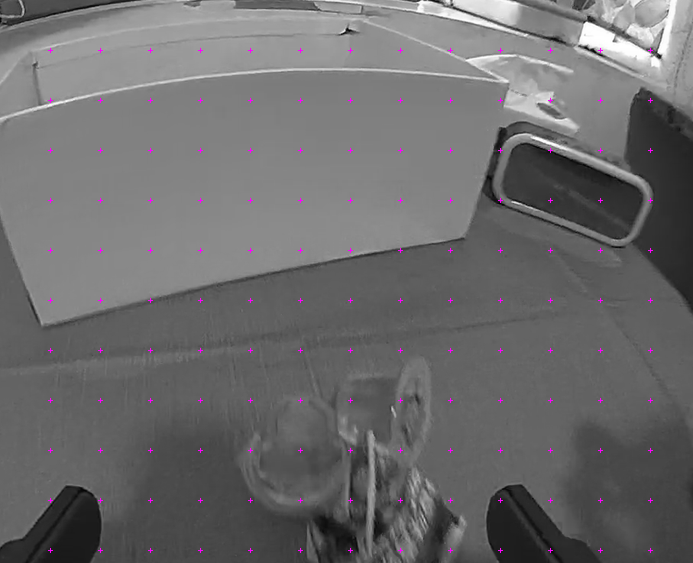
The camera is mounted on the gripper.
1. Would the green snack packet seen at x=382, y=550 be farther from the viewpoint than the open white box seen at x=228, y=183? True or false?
false
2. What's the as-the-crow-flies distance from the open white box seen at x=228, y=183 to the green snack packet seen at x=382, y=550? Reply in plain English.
Looks like 7in.
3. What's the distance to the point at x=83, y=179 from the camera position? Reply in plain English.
I'd say 7in.
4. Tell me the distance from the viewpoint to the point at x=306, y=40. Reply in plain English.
Its depth is about 15in.
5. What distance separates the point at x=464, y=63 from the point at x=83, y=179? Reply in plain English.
Just about 10in.
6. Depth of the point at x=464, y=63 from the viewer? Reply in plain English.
It's about 11in away.
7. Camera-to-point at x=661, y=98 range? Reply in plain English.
22in.
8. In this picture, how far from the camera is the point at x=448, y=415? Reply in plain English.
That's 8in.
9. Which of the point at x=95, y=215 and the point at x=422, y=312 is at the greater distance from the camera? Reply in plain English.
That's the point at x=422, y=312.
